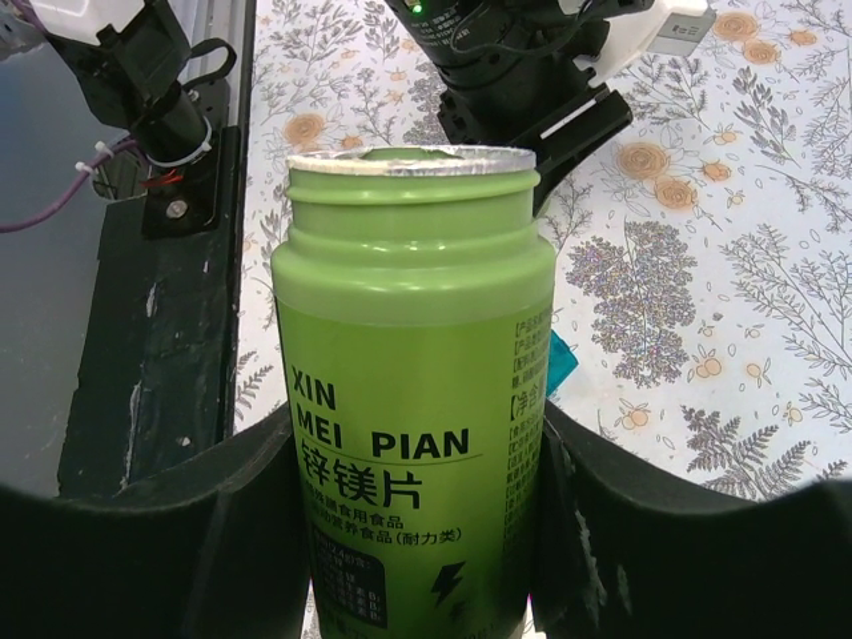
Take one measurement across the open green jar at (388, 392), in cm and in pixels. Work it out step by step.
Real span ≈ 4.4 cm
Opposite edges: (288, 392), (545, 392)
Span in pixels = 545 − 288 = 257 px
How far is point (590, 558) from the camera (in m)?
0.078
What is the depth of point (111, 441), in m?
0.375
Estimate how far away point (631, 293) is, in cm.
36.5
